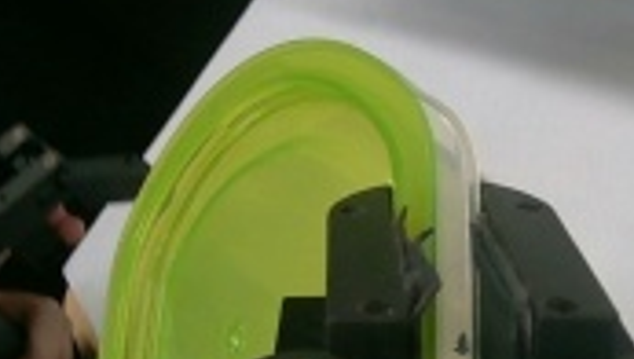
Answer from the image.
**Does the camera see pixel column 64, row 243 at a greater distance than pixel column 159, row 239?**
yes

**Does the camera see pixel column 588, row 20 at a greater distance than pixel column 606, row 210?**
yes

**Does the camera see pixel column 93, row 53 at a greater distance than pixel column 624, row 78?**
yes

